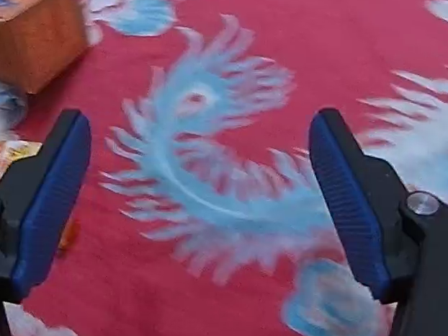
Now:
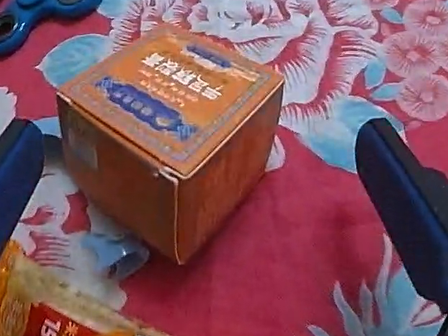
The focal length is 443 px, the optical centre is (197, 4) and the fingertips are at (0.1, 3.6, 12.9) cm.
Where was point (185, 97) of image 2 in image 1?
out of view
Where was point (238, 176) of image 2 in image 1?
[56, 36]
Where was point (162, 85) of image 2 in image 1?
out of view
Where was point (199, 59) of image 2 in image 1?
out of view
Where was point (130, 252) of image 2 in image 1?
[11, 98]
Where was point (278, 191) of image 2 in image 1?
[97, 55]
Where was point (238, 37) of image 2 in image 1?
out of view
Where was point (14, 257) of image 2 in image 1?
out of view
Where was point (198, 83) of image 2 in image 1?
out of view
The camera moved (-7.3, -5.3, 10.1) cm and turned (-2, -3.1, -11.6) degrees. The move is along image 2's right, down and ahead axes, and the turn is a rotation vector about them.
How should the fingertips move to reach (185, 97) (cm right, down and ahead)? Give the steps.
Same point in image 1: out of view, so can't triangulate
Depth ≈ 11.1 cm
Right of the camera = (x − centre x) × depth ÷ focal length = (185 − 197) × 11.1 ÷ 443 = -0.3 cm
Down from the camera = (y − centre y) × depth ÷ focal length = (97 − 4) × 11.1 ÷ 443 = 2.3 cm
From the fingertips = (right, down, depth) − fingertips = (-0.3, 2.3, 11.1) − (0.1, 3.6, 12.9) = (-0.4, -1.3, -1.8) cm
Between the fingers? maybe
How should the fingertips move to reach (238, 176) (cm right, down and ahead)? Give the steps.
Same point in image 1: (56, 36)
Lens distortion: large, but it mostly cancels out here
With the camera's turn undone = (56, 36) rotated by (2, 3.1, 11.6) degrees = (80, -6)
Parallax in y = -6 − 176 = -182 px
Pixels from centre = -6 − 4 = -10 px
Depth = (focal length × move down − pixels from centre × move ahead) ÷ parallax = (443 × (-5.3) − (-10) × 10.1) ÷ (-182) = (-2347.9 − (-101)) ÷ (-182) = -2246.9 ÷ (-182) = 12.3 cm
Right of the camera ≈ 1.2 cm
Down from the camera ≈ 5.1 cm
From the fingertips = (right, down, depth) − fingertips = (1.2, 5.1, 12.3) − (0.1, 3.6, 12.9) = (1.1, 1.5, -0.6) cm
Between the fingers? maybe
